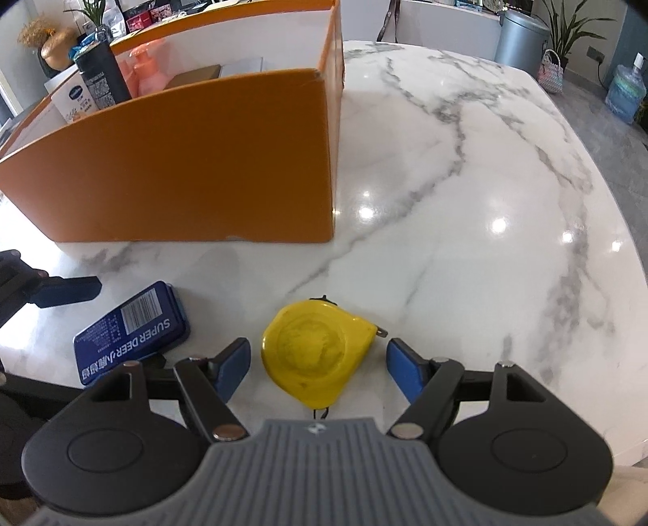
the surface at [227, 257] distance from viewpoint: 19 cm
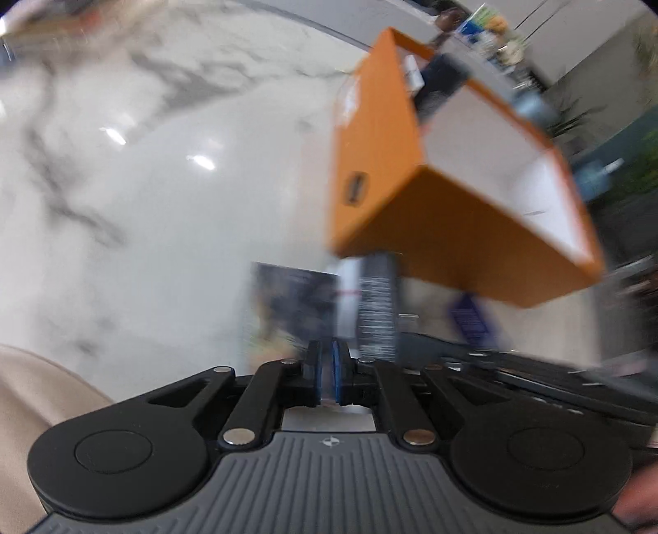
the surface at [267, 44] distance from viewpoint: 31 cm
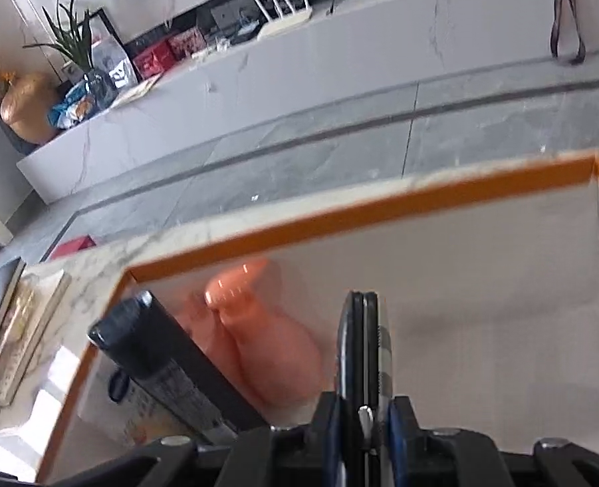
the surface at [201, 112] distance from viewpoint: 182 cm
